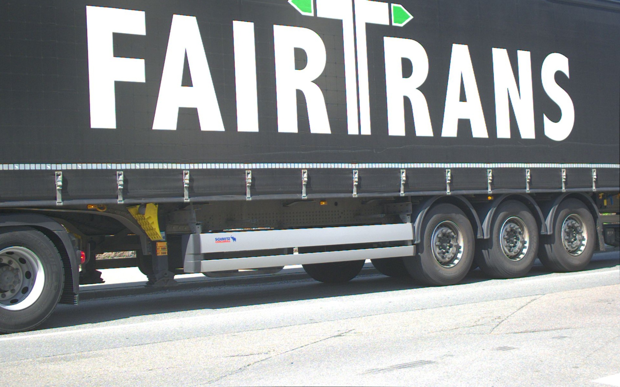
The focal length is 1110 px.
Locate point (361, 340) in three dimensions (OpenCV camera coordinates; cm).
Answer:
(46, 129, 947)

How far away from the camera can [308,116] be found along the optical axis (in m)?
12.3

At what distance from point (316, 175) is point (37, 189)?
10.8 ft

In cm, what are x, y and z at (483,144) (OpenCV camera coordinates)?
(226, -58, 1430)

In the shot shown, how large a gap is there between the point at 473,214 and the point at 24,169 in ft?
20.6

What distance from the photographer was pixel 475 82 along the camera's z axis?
1426 cm

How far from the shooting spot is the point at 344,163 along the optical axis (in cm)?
1277

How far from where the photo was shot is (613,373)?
8.03 m

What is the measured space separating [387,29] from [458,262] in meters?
3.10

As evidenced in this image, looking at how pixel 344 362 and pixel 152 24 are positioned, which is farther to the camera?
pixel 152 24

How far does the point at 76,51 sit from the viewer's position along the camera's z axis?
1053 cm

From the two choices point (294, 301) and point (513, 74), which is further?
point (513, 74)

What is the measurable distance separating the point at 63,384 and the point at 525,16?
9.49 meters

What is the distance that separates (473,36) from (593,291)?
3528mm

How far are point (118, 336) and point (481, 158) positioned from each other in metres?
5.98

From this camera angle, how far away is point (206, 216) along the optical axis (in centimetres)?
1220

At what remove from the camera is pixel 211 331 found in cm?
1012

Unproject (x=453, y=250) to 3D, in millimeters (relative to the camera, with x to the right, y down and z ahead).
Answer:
(1849, 765, 14053)

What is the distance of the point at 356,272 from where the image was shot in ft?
51.2

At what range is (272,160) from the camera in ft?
39.3

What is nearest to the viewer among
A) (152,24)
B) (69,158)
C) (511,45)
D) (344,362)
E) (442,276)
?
(344,362)

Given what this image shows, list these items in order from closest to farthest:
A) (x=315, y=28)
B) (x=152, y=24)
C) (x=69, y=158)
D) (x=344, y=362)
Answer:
1. (x=344, y=362)
2. (x=69, y=158)
3. (x=152, y=24)
4. (x=315, y=28)

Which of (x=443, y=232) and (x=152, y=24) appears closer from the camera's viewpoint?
(x=152, y=24)
